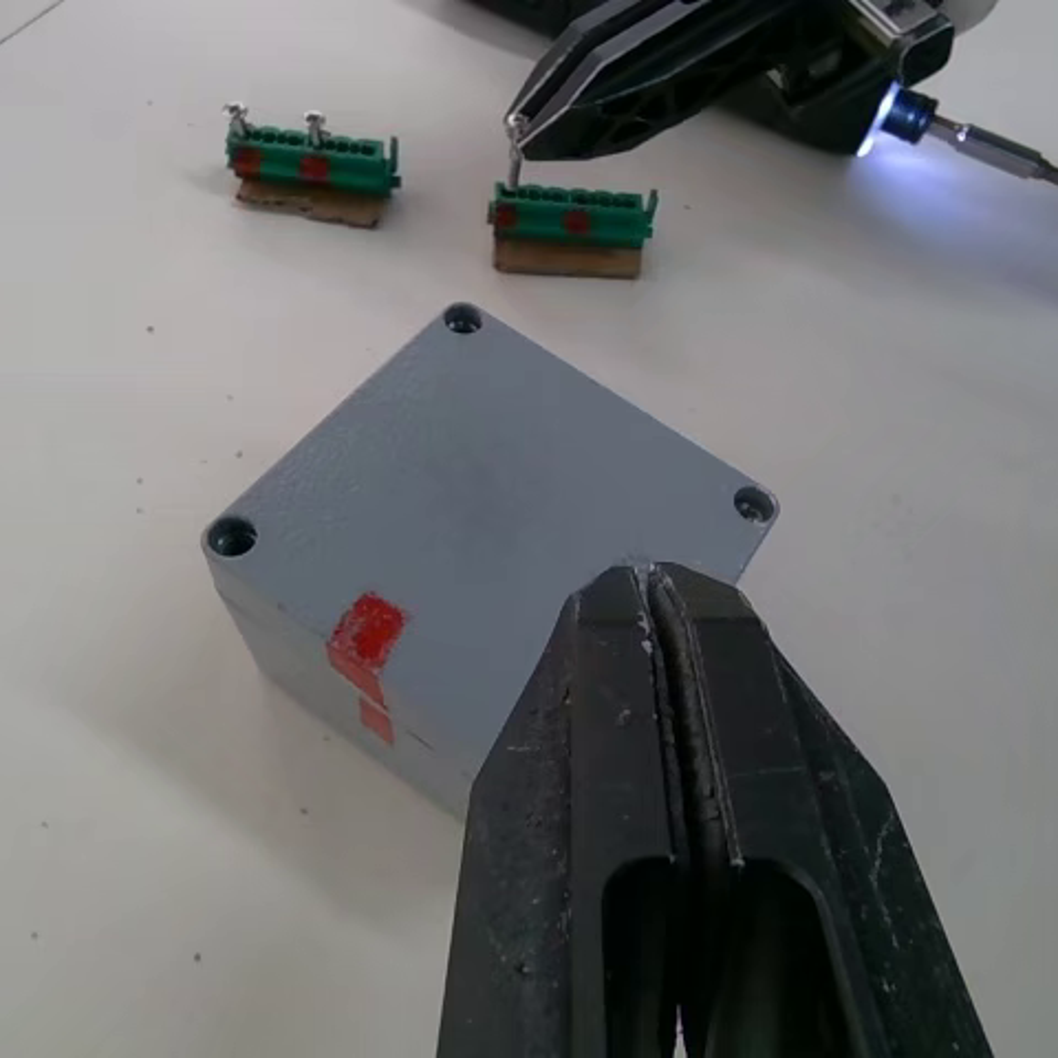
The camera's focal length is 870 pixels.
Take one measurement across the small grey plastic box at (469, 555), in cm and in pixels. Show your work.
Real span ≈ 8.7 cm
Endpoints: (306, 705), (631, 406)
Apparent span = √((631 - 306)² + (705 - 406)²) = 442 px
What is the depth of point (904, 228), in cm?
29.4
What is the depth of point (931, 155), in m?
0.317
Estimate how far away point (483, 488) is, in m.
0.154
